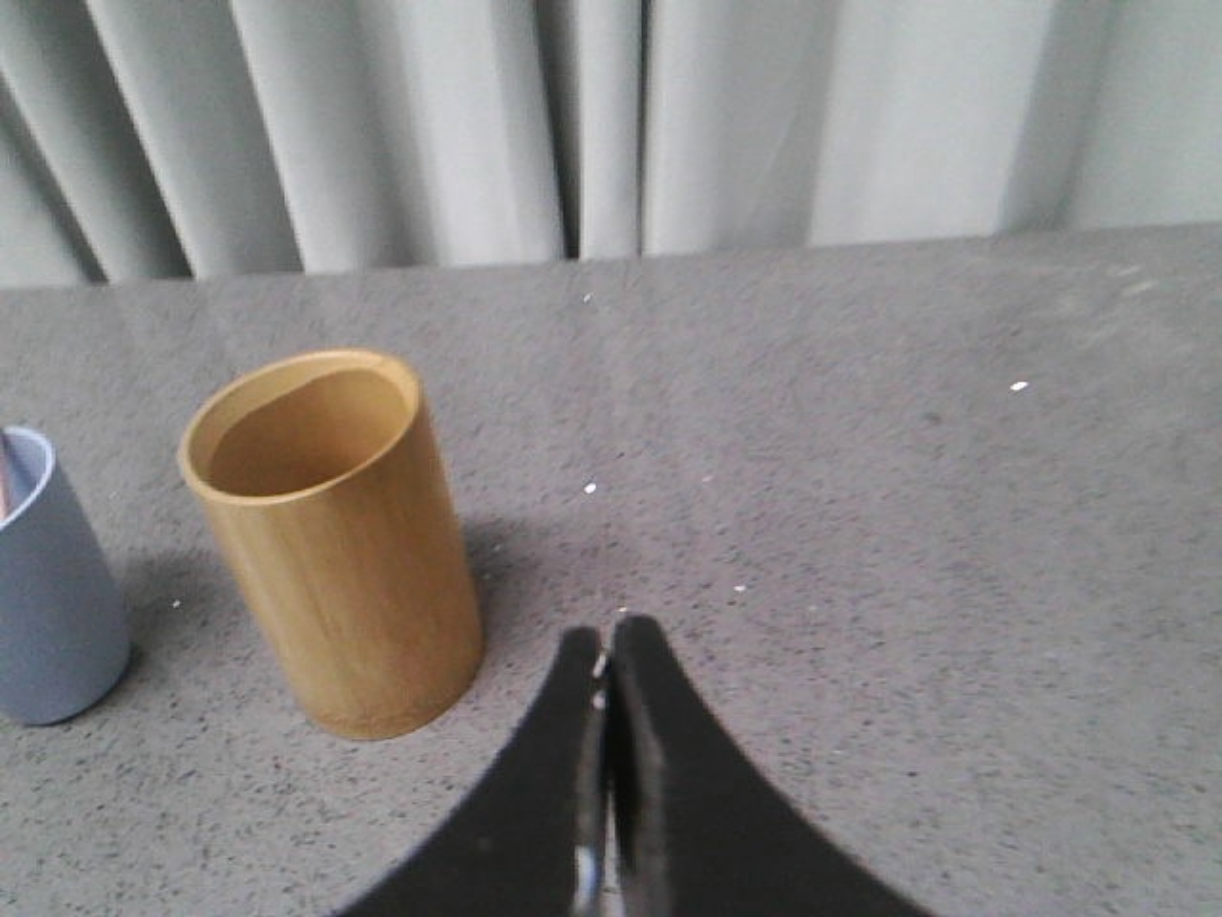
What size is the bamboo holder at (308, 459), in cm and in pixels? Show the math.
True span ≈ 14.7 cm
Edge pixels: (269, 365), (442, 710)
Apparent span = sqrt((442 - 269)^2 + (710 - 365)^2) = 386 px
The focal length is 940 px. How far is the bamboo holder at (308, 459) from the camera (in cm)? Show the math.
Depth = focal length * true span / apparent span = 940 * 14.7 / 386 = 35.8 cm
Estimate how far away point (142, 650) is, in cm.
41.2
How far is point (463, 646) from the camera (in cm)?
37.1
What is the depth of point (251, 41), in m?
0.57
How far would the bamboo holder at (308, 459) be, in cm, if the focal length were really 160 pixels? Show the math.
Depth = focal length * true span / apparent span = 160 * 14.7 / 386 = 6.1 cm
